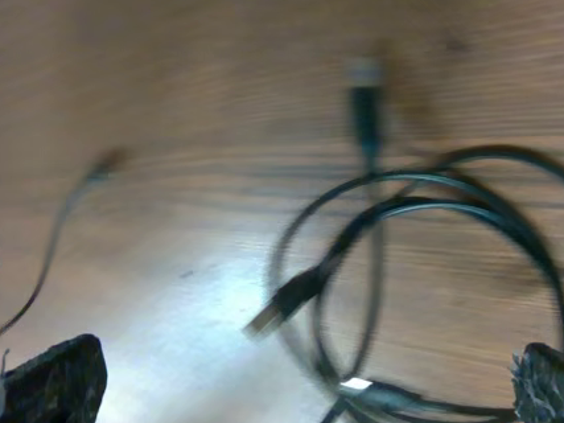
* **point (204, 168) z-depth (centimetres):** 26.7
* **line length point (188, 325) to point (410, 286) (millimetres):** 193
